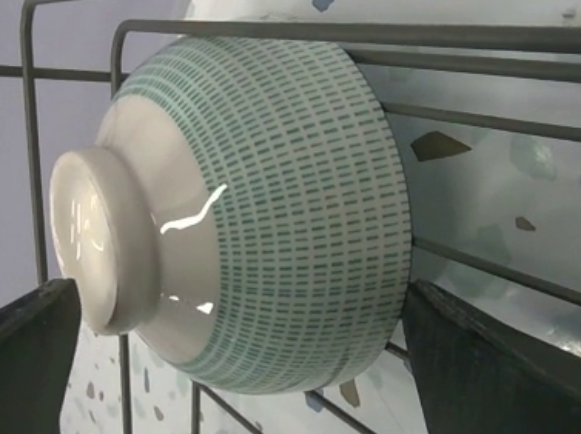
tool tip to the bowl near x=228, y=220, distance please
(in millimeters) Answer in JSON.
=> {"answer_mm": 29}
